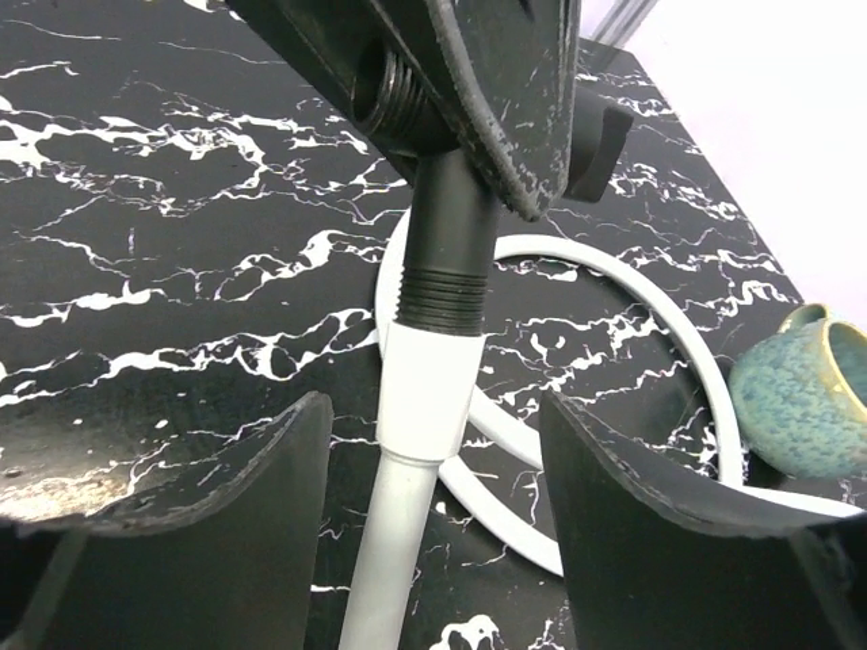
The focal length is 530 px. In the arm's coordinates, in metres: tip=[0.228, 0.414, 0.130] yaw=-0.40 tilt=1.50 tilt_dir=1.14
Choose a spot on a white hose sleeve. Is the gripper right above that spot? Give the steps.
White hose sleeve: at (423, 393)
Spot straight below the gripper: (432, 399)
Gap right in the image: about -0.014 m
Gap up in the image: about -0.015 m
Image right, in the arm's axes = (cos(yaw), sin(yaw)) = (cos(-0.40), sin(-0.40)) = (0.921, -0.389)
Image up, in the arm's axes = (-sin(yaw), cos(yaw)) = (0.389, 0.921)
Move = gap right * image right + gap up * image up = -0.014 * (0.921, -0.389) + (-0.015) * (0.389, 0.921) = (-0.019, -0.008) m
Target = tip + move = (0.228, 0.414) + (-0.019, -0.008) = (0.209, 0.406) m
Distance to move = sqrt((-0.019)^2 + (-0.008)^2) = 0.021 m
Lined up (within 0.02 m)? 0.021 >= 0.02, so no
